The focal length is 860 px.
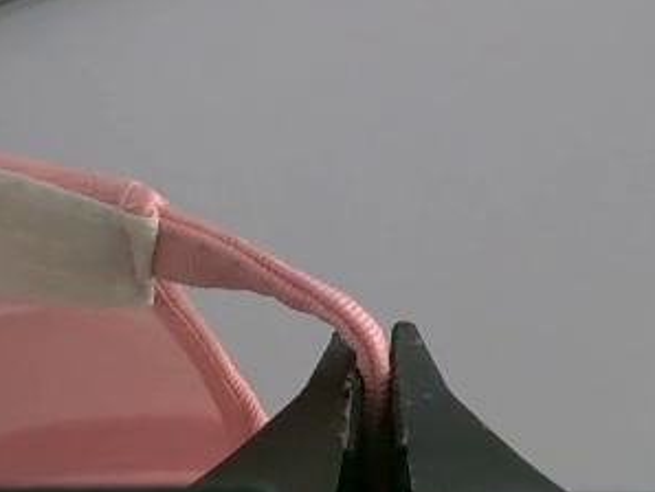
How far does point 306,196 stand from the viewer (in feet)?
1.84

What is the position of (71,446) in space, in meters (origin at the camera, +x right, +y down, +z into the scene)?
(-0.060, 0.048, 0.207)

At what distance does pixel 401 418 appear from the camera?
0.10 metres

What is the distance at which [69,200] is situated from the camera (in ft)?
0.49

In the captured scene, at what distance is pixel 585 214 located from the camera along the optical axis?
0.55 m

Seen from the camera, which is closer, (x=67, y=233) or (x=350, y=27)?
(x=67, y=233)

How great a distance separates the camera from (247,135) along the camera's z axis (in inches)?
22.55

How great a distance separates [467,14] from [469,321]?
209 mm

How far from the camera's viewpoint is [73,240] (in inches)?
6.05

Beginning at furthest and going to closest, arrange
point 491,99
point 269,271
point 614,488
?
point 491,99, point 614,488, point 269,271

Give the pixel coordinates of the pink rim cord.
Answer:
(317,291)

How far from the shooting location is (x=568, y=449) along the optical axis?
51.8 centimetres

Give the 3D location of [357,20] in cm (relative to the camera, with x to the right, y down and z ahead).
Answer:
(2.1, -15.3, 58.2)

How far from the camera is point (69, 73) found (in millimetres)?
587

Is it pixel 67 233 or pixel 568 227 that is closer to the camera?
pixel 67 233

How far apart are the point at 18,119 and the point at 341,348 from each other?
20.01 inches

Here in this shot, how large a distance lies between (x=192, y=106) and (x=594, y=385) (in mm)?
317

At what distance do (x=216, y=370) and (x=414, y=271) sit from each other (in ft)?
1.22
